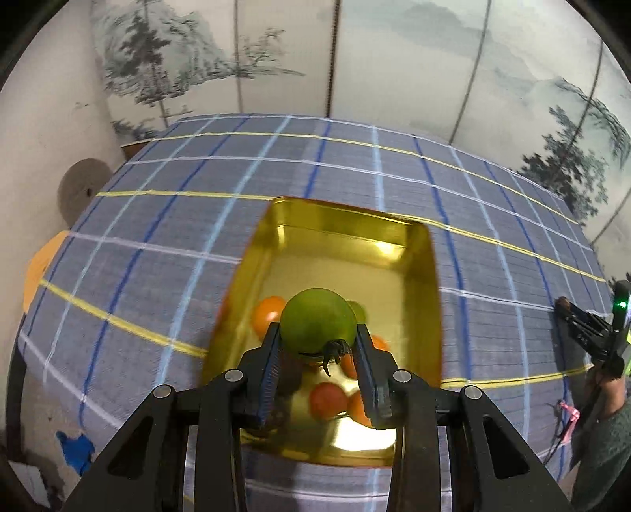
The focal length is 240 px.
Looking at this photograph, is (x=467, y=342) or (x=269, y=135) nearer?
(x=467, y=342)

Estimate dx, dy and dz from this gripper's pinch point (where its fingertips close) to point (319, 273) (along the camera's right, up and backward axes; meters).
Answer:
(0.003, 0.027, -0.128)

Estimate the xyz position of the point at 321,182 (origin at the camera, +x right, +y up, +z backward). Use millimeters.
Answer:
(8, 129, -356)

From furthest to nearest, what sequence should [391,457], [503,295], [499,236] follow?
[499,236] > [503,295] > [391,457]

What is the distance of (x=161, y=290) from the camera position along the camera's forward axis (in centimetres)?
23.5

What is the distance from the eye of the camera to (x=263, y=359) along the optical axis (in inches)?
3.26

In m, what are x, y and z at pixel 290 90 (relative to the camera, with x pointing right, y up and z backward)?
(-0.105, 0.706, -0.781)

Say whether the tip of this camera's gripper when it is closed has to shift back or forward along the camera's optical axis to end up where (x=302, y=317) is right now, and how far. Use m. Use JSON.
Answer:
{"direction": "back", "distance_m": 0.033}

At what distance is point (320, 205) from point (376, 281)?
103mm

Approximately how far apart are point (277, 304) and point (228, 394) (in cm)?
13.9

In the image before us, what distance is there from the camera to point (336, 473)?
5.79 inches

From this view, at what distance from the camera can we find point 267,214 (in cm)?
24.1

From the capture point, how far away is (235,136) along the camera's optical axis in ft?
1.46

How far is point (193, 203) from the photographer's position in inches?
12.48

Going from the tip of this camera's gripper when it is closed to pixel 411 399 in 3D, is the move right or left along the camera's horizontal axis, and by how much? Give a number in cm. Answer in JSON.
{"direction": "right", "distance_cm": 2.9}

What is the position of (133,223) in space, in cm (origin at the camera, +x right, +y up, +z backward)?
(-28.2, 6.7, -29.2)

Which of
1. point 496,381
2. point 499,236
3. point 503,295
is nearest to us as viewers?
point 496,381

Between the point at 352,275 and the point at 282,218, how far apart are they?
10.4cm

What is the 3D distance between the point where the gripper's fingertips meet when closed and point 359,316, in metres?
0.08

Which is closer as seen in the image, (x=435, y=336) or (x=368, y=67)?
(x=435, y=336)

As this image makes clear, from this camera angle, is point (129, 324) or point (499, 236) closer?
point (129, 324)

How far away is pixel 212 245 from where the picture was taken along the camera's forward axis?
275mm

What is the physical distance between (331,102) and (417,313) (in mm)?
832

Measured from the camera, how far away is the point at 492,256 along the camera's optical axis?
29.4 cm

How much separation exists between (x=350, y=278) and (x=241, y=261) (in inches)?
4.60

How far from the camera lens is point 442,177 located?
0.40m

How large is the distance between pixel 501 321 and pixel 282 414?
0.27 m
